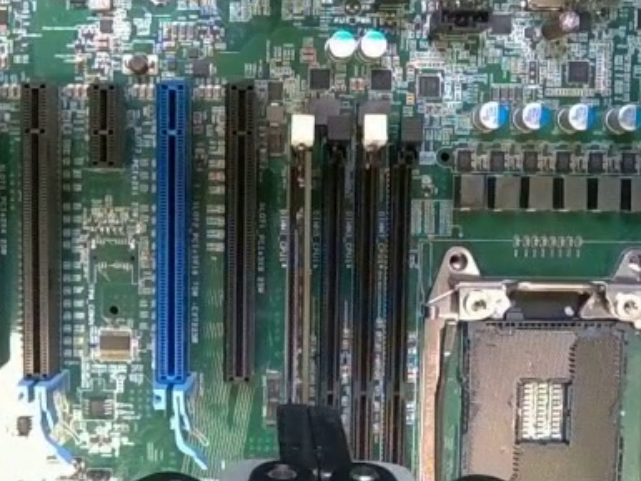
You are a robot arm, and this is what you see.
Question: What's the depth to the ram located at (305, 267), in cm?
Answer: About 20 cm from the camera.

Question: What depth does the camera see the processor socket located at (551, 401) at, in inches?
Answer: 8 in or so.

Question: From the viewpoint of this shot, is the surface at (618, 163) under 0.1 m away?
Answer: No

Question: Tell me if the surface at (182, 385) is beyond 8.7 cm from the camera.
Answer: Yes

